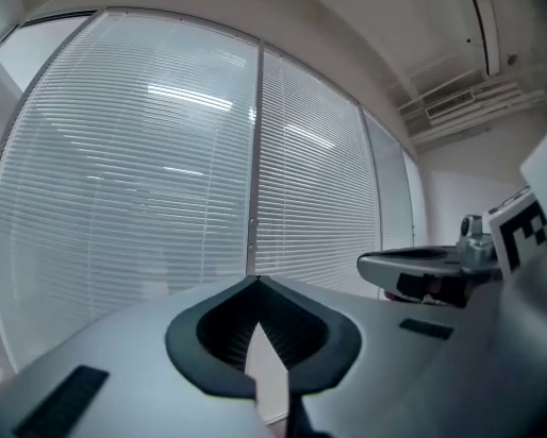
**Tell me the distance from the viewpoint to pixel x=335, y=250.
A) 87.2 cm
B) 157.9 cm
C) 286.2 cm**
A) 87.2 cm

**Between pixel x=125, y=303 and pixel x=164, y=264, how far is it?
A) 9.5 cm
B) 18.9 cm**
B) 18.9 cm

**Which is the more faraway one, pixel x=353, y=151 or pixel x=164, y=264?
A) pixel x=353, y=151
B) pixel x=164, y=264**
A) pixel x=353, y=151

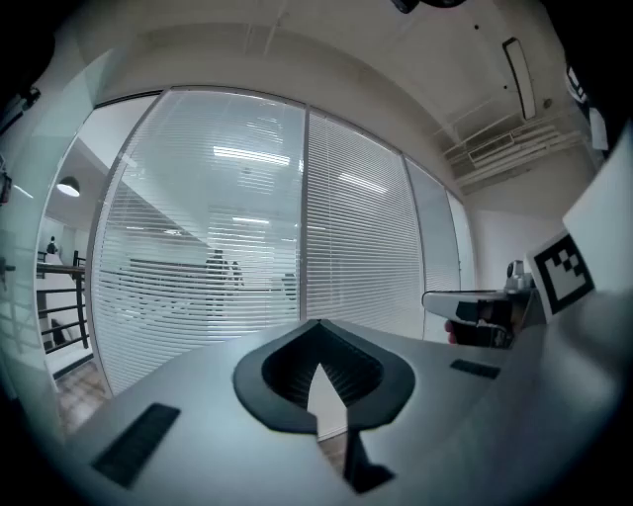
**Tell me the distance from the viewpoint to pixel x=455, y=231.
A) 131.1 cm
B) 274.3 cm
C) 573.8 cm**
A) 131.1 cm

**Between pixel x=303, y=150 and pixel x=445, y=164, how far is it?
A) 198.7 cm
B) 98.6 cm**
A) 198.7 cm

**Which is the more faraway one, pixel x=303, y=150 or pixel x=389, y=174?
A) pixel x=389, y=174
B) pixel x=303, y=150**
A) pixel x=389, y=174

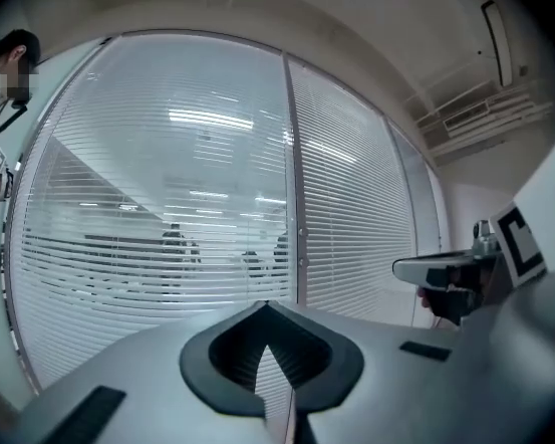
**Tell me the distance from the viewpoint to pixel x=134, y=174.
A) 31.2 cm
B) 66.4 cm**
A) 31.2 cm

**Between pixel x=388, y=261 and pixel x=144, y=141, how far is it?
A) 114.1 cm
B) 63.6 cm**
A) 114.1 cm

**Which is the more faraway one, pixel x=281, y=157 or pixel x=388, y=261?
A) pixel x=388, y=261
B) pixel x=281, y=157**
A) pixel x=388, y=261

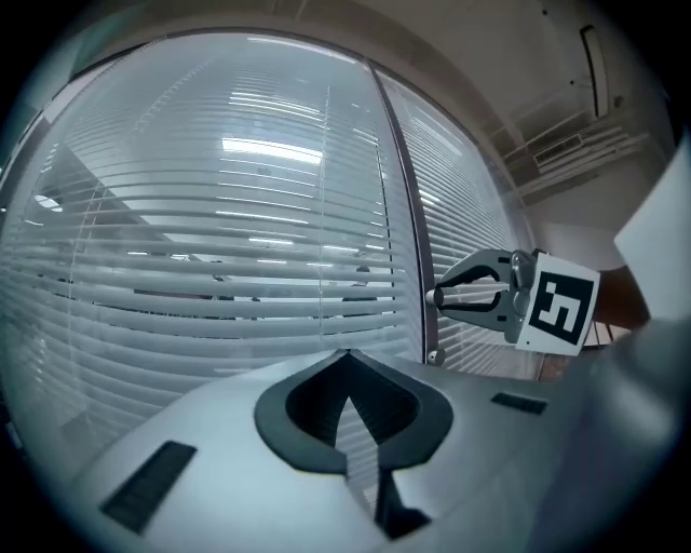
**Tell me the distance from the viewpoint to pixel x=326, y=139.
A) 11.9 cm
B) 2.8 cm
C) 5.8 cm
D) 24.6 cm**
D) 24.6 cm

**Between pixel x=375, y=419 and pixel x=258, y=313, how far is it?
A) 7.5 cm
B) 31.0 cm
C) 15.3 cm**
C) 15.3 cm

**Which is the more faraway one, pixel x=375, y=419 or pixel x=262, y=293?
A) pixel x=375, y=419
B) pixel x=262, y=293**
B) pixel x=262, y=293

